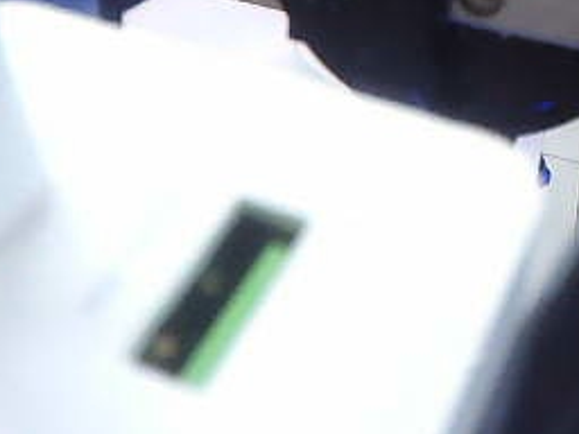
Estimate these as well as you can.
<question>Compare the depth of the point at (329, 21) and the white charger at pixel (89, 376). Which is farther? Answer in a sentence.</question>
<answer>The point at (329, 21) lies farther out.</answer>
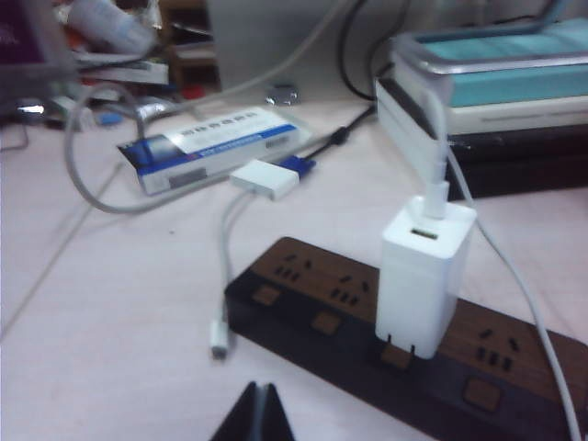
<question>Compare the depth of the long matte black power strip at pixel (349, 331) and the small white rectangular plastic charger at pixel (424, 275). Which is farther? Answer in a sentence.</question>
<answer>The long matte black power strip lies farther out.</answer>
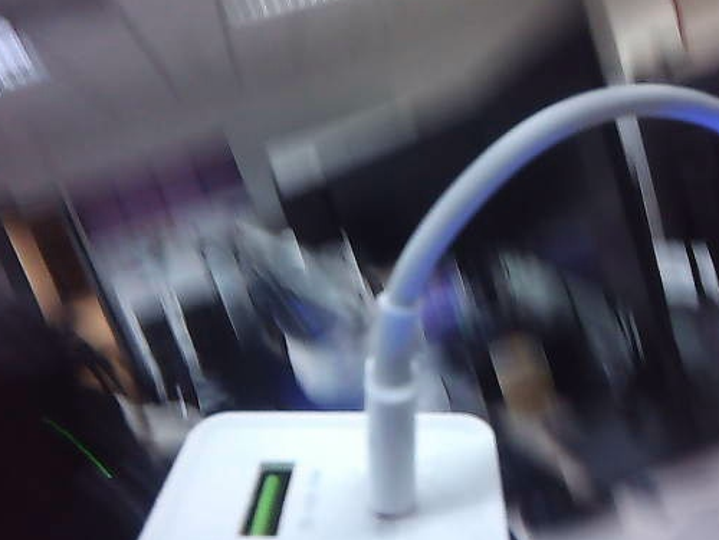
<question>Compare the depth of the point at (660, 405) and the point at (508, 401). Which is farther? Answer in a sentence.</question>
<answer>The point at (508, 401) lies farther out.</answer>
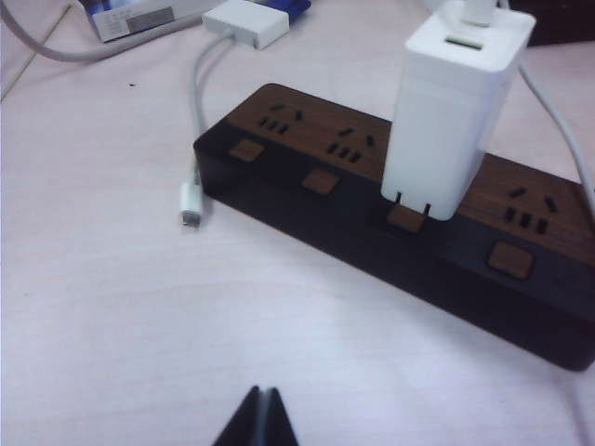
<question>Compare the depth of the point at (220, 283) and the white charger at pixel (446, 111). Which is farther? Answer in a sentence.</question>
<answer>The point at (220, 283) lies farther out.</answer>
